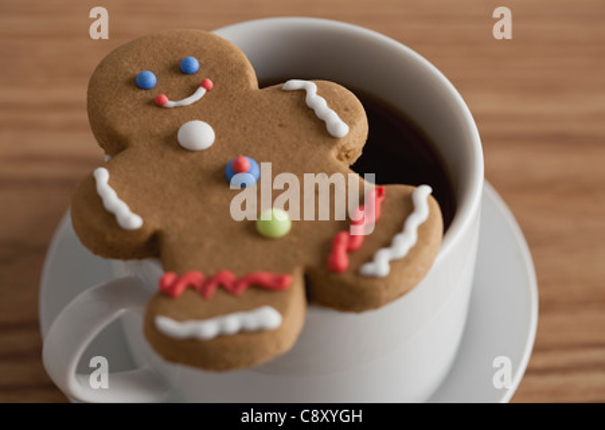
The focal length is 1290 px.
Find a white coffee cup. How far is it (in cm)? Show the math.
Position in the image: (326, 336)
Opposite edges: (188, 401), (455, 90)
Apparent size = √((455 − 188)² + (401 − 90)²) = 410 px
True size ≈ 10.6 cm
Depth = focal length × true size ÷ apparent size = 1290 × 10.6 ÷ 410 = 33.4 cm
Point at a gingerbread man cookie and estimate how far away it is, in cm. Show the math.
Position in the image: (190, 196)
Opposite edges: (90, 81), (378, 307)
Apparent size = √((378 − 90)² + (307 − 81)²) = 366 px
True size ≈ 8.5 cm
Depth = focal length × true size ÷ apparent size = 1290 × 8.5 ÷ 366 = 30.0 cm
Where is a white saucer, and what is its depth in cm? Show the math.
Position in the image: (479, 337)
Opposite edges: (43, 289), (535, 313)
Apparent size = √((535 − 43)² + (313 − 289)²) = 493 px
True size ≈ 14.5 cm
Depth = focal length × true size ÷ apparent size = 1290 × 14.5 ÷ 493 = 37.9 cm
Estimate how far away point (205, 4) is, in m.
0.47
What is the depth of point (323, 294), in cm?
29.4
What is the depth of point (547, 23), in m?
0.48
